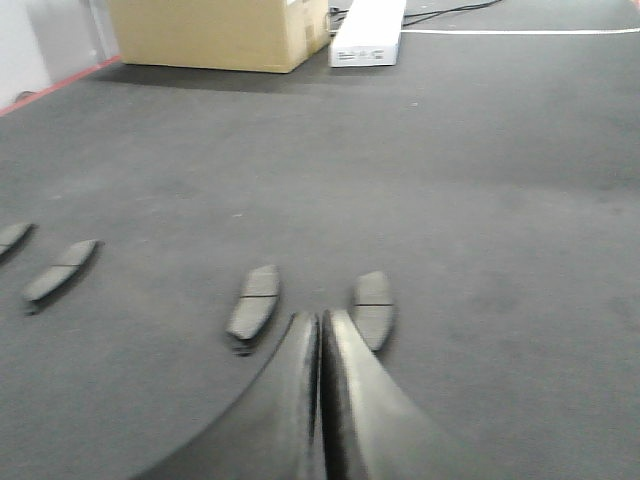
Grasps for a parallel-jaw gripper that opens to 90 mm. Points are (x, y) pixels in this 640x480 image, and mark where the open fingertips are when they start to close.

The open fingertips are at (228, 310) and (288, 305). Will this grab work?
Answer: Yes

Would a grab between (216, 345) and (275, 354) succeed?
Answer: No

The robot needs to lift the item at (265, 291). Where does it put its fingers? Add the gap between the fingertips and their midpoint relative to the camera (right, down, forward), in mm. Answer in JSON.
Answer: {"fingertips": [[231, 304], [287, 305]], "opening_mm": 57, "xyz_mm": [-59, 80, 485]}

